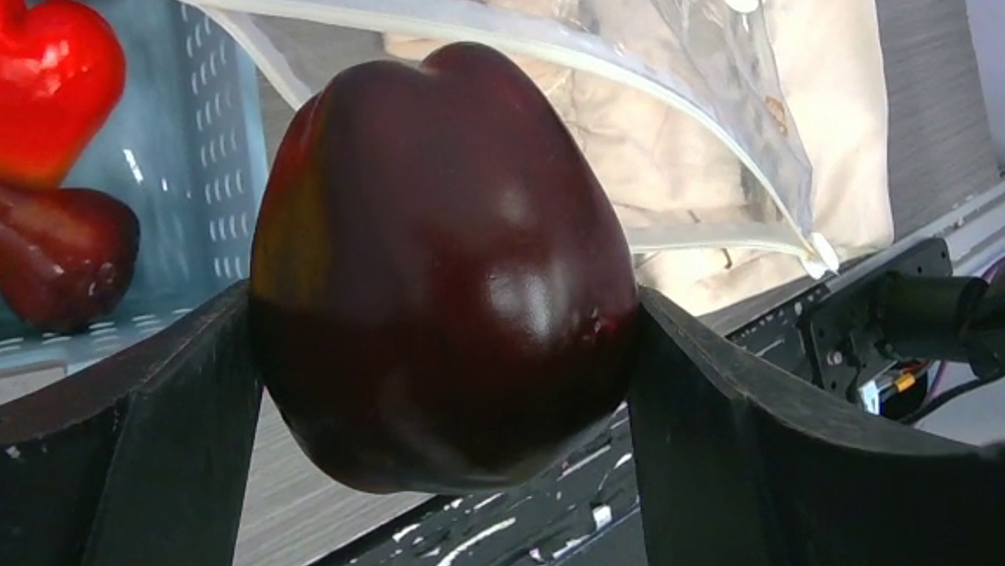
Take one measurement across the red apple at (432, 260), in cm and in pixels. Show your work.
Real size ≈ 7.5 cm
Edge pixels: (389, 64), (483, 489)
Size in the image = √((483 − 389)² + (489 − 64)²) = 435 px
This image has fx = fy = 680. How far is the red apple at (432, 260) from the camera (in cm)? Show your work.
Distance = focal length × real size ÷ size in the image = 680 × 7.5 ÷ 435 = 11.7 cm
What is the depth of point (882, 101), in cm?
49.1
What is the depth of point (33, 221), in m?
0.22
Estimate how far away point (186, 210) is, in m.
0.28
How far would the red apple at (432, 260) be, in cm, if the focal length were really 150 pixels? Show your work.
Distance = focal length × real size ÷ size in the image = 150 × 7.5 ÷ 435 = 2.6 cm
